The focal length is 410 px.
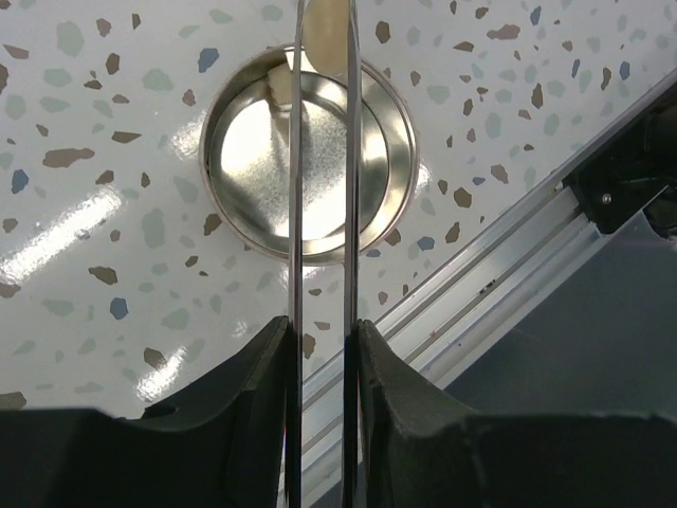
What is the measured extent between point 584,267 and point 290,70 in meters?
0.313

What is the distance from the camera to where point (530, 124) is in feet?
1.163

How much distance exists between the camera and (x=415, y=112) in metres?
0.328

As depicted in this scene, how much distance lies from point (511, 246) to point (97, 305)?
33.3 cm

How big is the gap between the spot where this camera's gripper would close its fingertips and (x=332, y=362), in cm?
19.7

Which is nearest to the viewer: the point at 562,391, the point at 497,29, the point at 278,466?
the point at 278,466

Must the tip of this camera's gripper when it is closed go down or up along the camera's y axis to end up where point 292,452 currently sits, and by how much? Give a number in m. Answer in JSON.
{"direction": "down", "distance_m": 0.039}

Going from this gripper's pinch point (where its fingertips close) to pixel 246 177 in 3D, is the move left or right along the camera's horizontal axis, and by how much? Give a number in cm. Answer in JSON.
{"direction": "left", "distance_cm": 6.2}

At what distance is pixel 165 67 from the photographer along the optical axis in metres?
0.280

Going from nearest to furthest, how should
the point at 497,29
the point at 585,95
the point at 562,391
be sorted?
1. the point at 497,29
2. the point at 585,95
3. the point at 562,391

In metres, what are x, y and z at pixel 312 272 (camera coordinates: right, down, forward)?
(-0.026, 0.012, 0.323)

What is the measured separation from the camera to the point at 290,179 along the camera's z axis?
30.1 centimetres

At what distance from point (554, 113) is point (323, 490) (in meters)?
0.381

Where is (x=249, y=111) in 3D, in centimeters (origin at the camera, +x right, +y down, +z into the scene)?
(-6.8, -10.3, 29.1)

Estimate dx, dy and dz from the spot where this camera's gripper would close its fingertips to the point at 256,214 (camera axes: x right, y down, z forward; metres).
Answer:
(-0.056, -0.056, 0.151)

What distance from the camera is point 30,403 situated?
0.286 metres

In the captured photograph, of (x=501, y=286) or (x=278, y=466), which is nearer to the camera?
(x=278, y=466)

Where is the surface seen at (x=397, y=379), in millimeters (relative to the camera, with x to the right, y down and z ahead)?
(11, 27, 90)

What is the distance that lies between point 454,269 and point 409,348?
7.8cm

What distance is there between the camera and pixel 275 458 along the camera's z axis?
0.107 m

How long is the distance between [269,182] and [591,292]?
31.5 centimetres

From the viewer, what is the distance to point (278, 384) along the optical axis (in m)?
0.111

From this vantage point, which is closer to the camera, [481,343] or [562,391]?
[481,343]

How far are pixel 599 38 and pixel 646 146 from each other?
0.105 meters

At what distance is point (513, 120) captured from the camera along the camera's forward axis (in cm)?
35.0

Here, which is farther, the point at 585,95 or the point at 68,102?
the point at 585,95

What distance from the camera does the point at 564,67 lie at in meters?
0.356
